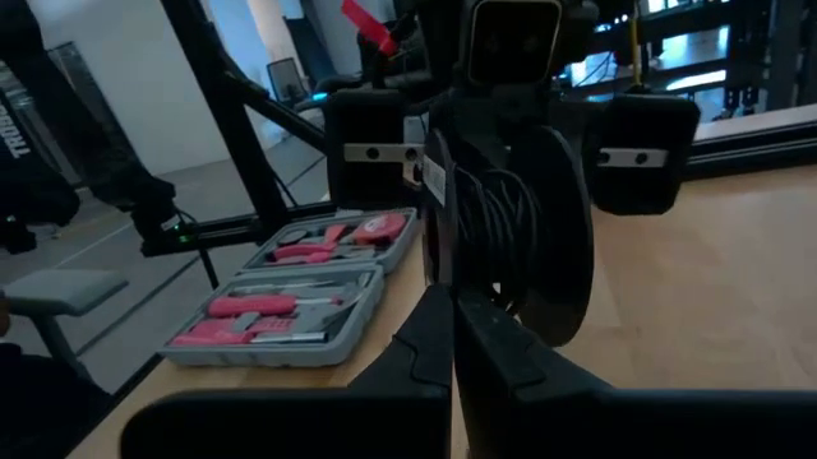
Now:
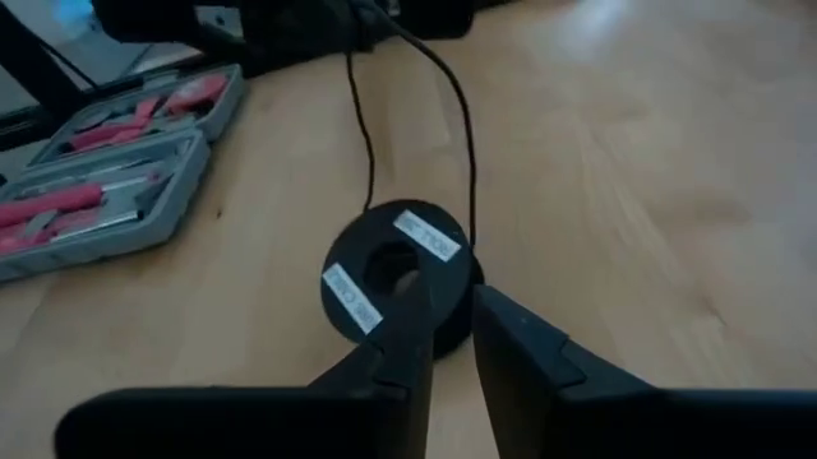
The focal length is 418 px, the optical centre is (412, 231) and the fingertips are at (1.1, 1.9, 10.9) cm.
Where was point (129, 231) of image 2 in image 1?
[315, 350]
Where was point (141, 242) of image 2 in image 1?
[320, 361]
